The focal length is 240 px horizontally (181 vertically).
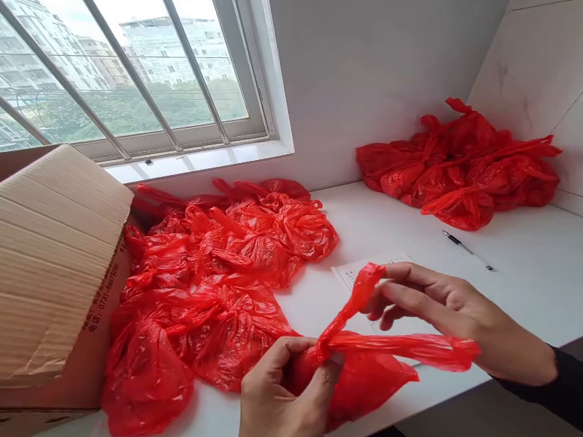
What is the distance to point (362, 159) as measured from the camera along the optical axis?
2.120 ft

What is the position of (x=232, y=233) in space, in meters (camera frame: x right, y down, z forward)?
(-0.124, 0.042, 0.509)

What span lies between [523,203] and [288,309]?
62.0cm

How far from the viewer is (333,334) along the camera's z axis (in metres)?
0.20

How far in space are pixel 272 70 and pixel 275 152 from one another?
23.2cm

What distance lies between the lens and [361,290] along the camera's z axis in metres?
0.18

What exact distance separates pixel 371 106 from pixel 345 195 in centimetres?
32.4

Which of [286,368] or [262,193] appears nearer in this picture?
[286,368]

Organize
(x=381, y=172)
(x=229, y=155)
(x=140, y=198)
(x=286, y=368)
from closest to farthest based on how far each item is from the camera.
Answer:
(x=286, y=368)
(x=140, y=198)
(x=381, y=172)
(x=229, y=155)

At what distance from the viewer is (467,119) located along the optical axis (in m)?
0.55

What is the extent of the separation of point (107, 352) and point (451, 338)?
0.42m

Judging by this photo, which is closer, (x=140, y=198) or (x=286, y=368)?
(x=286, y=368)

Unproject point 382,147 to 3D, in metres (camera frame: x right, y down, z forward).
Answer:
(0.252, -0.260, 0.636)

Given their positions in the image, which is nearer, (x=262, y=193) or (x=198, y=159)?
(x=262, y=193)

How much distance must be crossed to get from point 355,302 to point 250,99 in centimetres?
72.9

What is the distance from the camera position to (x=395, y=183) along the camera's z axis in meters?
0.56

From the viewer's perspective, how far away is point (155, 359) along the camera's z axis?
0.992ft

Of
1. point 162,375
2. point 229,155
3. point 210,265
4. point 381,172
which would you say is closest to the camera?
point 162,375

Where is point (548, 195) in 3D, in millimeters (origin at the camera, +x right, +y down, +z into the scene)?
(612, -72, 518)

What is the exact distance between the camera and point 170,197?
0.58 meters

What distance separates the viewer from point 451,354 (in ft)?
0.42

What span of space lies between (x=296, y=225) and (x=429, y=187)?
0.33 meters

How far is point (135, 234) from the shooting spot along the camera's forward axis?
50.5cm
